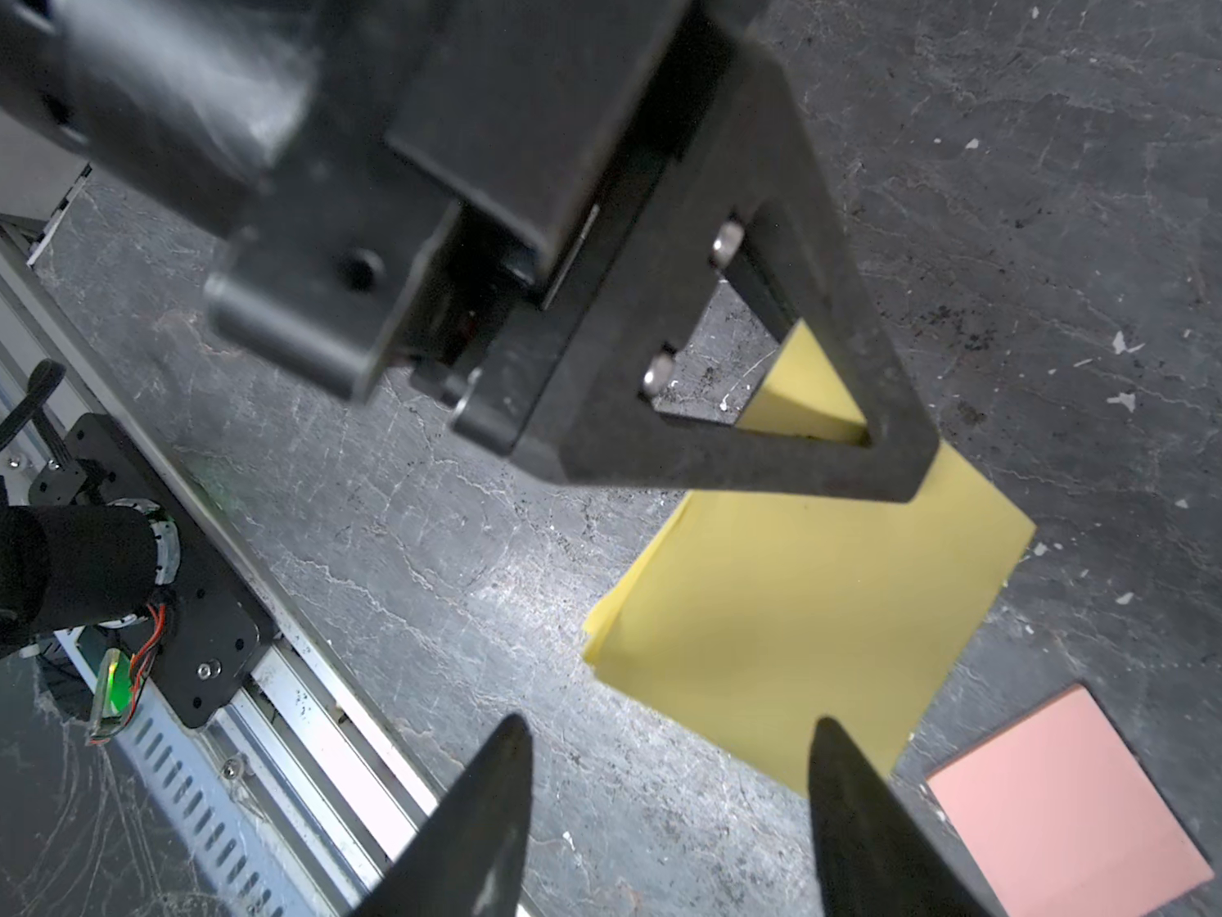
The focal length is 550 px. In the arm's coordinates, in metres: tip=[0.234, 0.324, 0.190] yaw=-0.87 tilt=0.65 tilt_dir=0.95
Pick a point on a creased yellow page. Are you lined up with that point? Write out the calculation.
Creased yellow page: at (789, 612)
Spot straight below the gripper: (695, 710)
Gap right in the picture ≈ 0.020 m
Gap up in the picture ≈ 0.019 m
Picture right, in the arm's axes = (cos(yaw), sin(yaw)) = (cos(-0.87), sin(-0.87)) = (0.645, -0.764)
Picture up, in the arm's axes = (-sin(yaw), cos(yaw)) = (0.764, 0.645)
Move = gap right × picture right + gap up × picture up = 0.020 × (0.645, -0.764) + 0.019 × (0.764, 0.645) = (0.027, -0.003) m
Target = tip + move = (0.234, 0.324) + (0.027, -0.003) = (0.261, 0.321) m
Distance to move = √(0.027² + (-0.003)²) = 0.027 m
Lined up (within 0.02 m)? 0.027 ≥ 0.02, so no
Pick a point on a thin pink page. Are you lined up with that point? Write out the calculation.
Thin pink page: at (1061, 819)
Spot straight below the gripper: (695, 710)
Gap right in the picture ≈ 0.131 m
Gap up in the picture ≈ -0.079 m
Picture right, in the arm's axes = (cos(yaw), sin(yaw)) = (cos(-0.87), sin(-0.87)) = (0.645, -0.764)
Picture up, in the arm's axes = (-sin(yaw), cos(yaw)) = (0.764, 0.645)
Move = gap right × picture right + gap up × picture up = 0.131 × (0.645, -0.764) + (-0.079) × (0.764, 0.645) = (0.024, -0.151) m
Target = tip + move = (0.234, 0.324) + (0.024, -0.151) = (0.258, 0.173) m
Distance to move = √(0.024² + (-0.151)²) = 0.153 m
Lined up (within 0.02 m)? 0.153 ≥ 0.02, so no
